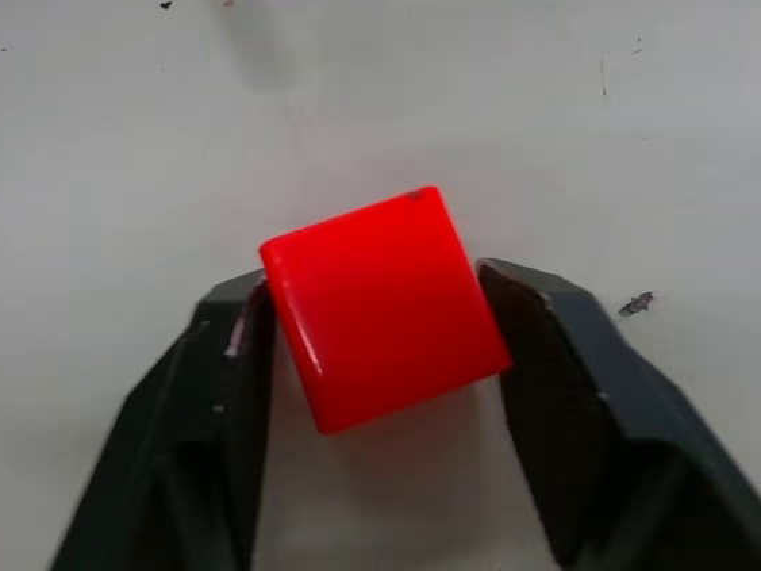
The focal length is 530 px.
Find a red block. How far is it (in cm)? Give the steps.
Location: (387, 317)
Edge pixels: (350, 213), (416, 400)
Size in pixels = sqrt((416 - 350)^2 + (400 - 213)^2) = 198 px
Real size: about 2.9 cm
Depth = focal length * real size / size in pixels = 530 * 2.9 / 198 = 7.8 cm
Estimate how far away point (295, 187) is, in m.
0.106
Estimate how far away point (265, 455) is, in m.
0.089
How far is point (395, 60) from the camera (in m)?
0.113
